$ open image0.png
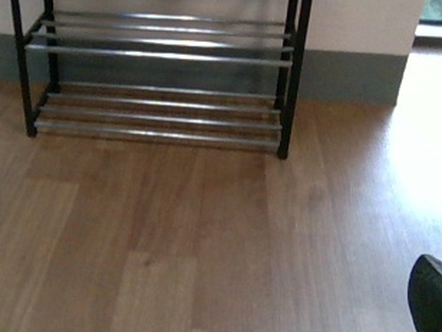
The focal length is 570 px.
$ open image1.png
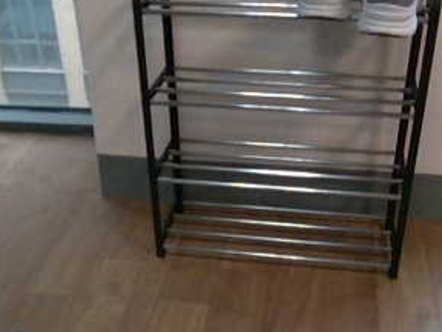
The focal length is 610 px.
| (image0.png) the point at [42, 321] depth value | 76cm |
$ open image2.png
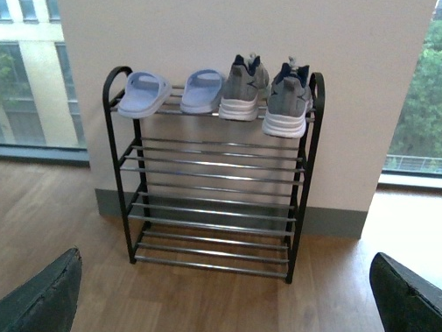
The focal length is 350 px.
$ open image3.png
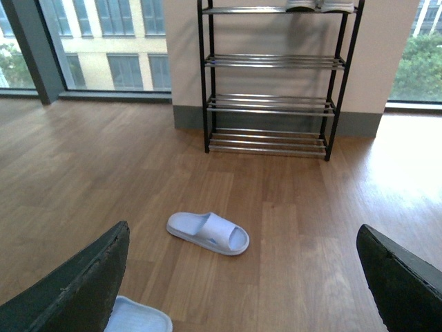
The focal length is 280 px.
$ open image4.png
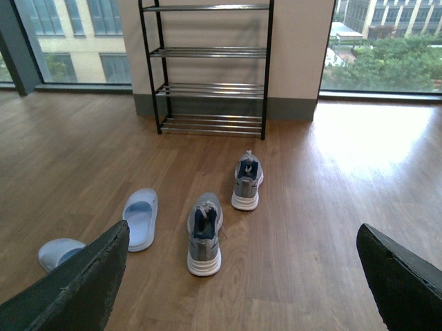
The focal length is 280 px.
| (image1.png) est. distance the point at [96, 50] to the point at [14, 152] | 46cm |
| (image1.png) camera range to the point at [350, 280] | 109cm |
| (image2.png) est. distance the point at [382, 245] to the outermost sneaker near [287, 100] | 74cm |
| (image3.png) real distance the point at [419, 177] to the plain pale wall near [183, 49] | 106cm |
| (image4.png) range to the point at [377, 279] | 9cm |
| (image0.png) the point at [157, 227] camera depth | 93cm |
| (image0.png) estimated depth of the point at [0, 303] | 78cm |
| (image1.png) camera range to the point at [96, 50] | 123cm |
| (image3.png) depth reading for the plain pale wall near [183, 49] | 117cm |
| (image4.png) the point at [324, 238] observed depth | 78cm |
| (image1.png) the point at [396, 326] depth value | 98cm |
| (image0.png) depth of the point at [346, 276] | 88cm |
